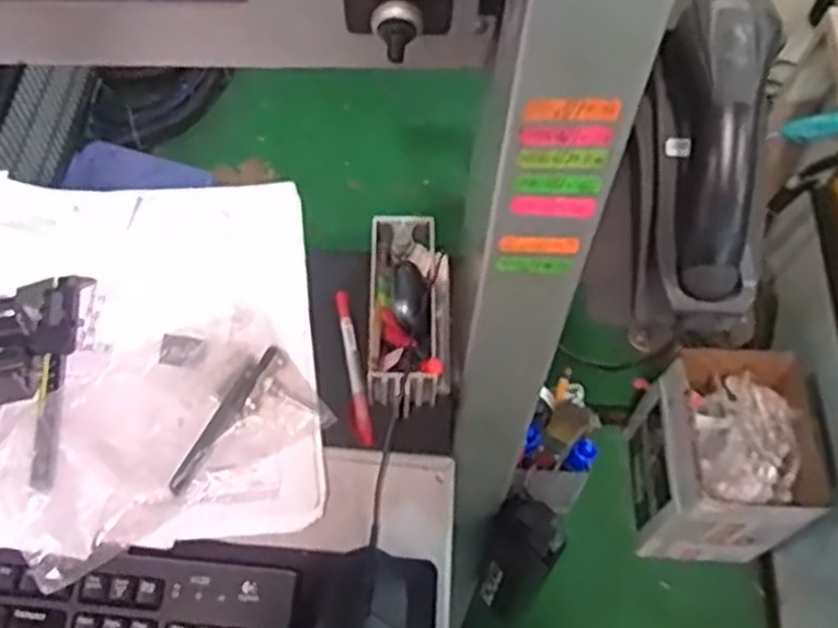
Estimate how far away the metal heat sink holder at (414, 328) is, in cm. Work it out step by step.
Opposite edges: (409, 216), (407, 417)
Physical size parallel to the image plane ≈ 15.8 cm
Size in the image = √((409 - 407)² + (417 - 216)²) = 201 px
Focal length ≈ 820 px
Depth = focal length · physical size / size in the image = 820 · 15.8 / 201 = 64.5 cm
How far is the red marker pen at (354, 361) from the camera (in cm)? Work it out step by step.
Opposite edges: (341, 290), (365, 447)
Physical size parallel to the image plane ≈ 12.7 cm
Size in the image = √((365 - 341)² + (447 - 290)²) = 159 px
Depth = focal length · physical size / size in the image = 820 · 12.7 / 159 = 65.5 cm
